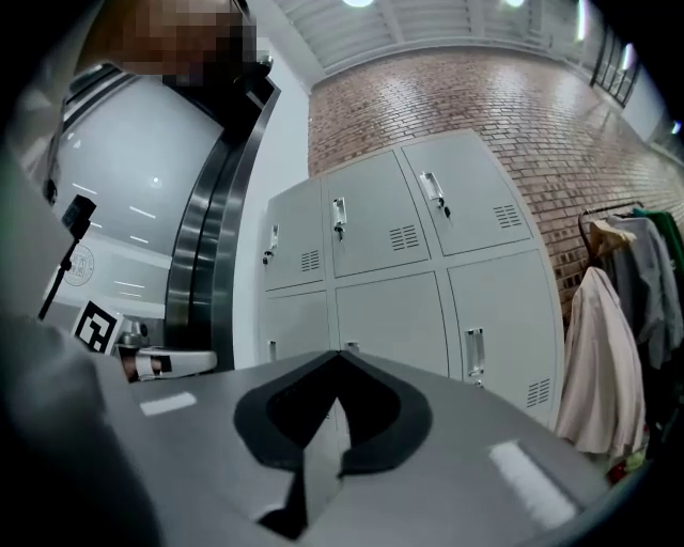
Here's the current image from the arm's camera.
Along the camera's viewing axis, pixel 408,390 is 0.055 metres out.
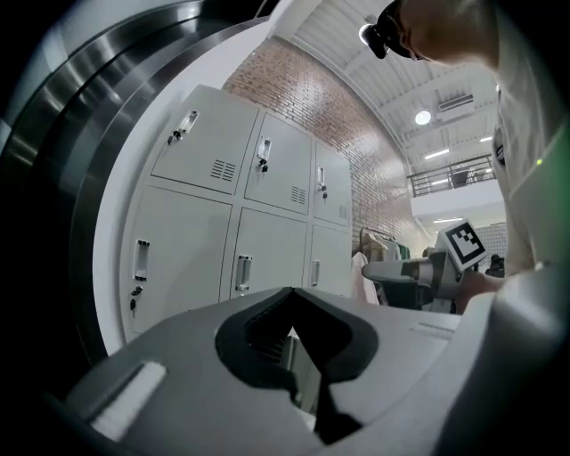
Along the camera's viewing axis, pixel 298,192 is 0.482 metres out.
